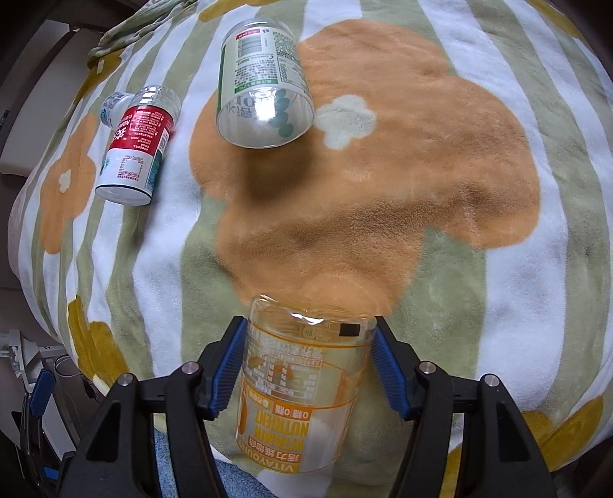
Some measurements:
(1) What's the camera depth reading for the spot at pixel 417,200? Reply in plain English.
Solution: It's 121 millimetres away.
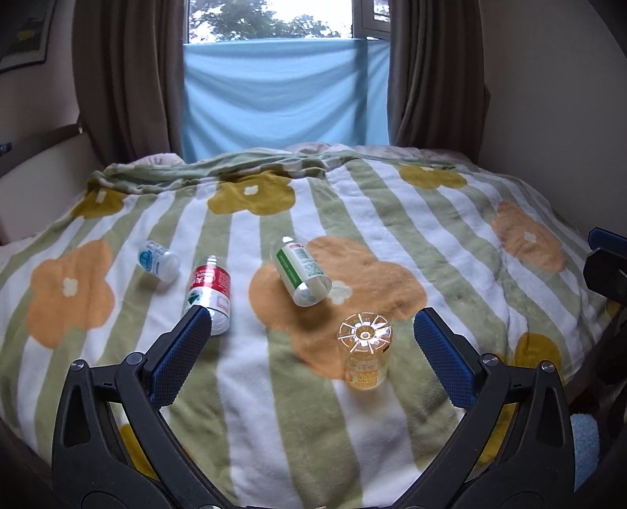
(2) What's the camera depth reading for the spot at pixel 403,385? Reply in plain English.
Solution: It's 235 millimetres away.
